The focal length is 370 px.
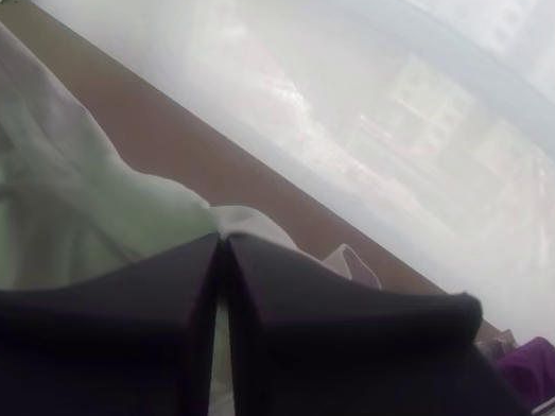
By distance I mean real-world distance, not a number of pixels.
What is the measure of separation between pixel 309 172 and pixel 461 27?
1.310ft

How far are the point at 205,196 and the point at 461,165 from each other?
40.2cm

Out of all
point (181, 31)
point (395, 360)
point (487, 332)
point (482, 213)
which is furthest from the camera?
point (181, 31)

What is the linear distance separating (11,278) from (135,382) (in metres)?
0.339

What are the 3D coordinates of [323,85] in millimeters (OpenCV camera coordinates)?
(81, -204, 589)

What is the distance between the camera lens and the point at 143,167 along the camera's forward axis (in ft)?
1.341

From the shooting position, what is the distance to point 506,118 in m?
0.448

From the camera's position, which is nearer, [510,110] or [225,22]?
[510,110]

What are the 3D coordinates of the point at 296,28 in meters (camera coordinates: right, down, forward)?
(0.038, -0.292, 0.547)

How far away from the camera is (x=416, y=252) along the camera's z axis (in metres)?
0.682

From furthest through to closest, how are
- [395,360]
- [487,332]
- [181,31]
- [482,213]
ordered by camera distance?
[181,31]
[482,213]
[487,332]
[395,360]

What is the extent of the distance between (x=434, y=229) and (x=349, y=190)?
0.594 ft

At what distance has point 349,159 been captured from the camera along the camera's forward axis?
0.648 meters

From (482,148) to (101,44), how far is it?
927 mm

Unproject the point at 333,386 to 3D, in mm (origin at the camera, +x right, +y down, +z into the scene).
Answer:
(7, 22, 40)

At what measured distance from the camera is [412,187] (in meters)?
0.608

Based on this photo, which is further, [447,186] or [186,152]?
[447,186]

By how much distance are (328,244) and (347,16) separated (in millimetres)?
337

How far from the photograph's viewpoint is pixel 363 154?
0.627 meters

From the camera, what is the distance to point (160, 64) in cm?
75.6

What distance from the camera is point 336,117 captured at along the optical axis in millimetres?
612

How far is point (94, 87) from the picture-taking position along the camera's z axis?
45.8cm

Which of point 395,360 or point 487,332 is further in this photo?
point 487,332
